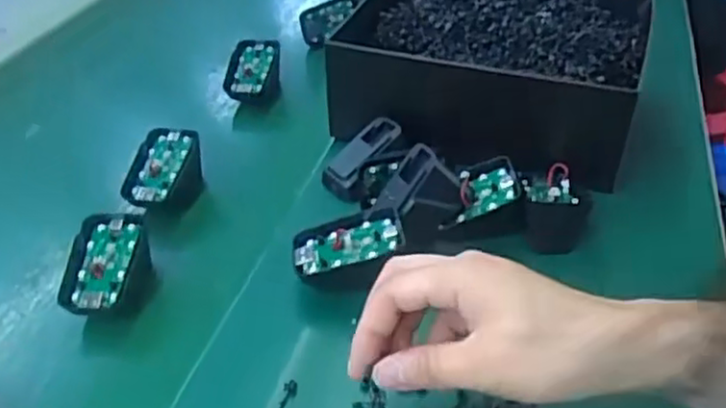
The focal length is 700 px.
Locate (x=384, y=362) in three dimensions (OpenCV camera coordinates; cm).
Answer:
(1.0, 7.3, 32.6)

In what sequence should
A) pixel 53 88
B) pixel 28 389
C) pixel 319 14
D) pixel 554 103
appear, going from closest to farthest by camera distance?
pixel 28 389
pixel 554 103
pixel 319 14
pixel 53 88

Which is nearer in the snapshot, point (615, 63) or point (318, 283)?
point (318, 283)

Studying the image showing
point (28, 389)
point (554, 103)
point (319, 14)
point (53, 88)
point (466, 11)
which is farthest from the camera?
point (53, 88)

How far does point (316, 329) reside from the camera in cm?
44.4

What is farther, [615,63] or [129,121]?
[129,121]

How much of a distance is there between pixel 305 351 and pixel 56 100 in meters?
0.915

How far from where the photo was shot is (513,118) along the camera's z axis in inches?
20.46

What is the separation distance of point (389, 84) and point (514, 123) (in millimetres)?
99

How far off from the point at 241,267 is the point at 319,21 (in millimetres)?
330

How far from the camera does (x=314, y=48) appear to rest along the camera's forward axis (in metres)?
0.739

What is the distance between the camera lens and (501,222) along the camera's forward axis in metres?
0.472

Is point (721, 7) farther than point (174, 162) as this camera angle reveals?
Yes

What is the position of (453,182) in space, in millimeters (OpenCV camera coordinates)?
(59, -14, 462)

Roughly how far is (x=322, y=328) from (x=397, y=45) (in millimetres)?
240

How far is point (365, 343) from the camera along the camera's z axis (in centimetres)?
32.8

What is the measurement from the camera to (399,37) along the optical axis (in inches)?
22.14

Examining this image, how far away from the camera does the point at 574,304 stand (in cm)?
29.3

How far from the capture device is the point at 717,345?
11.22 inches

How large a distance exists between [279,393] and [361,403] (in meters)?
0.046

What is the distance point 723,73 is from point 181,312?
1.114 meters

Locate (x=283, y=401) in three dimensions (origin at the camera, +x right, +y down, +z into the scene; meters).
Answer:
(-0.043, 0.107, 0.380)

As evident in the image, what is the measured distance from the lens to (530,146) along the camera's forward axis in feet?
1.742
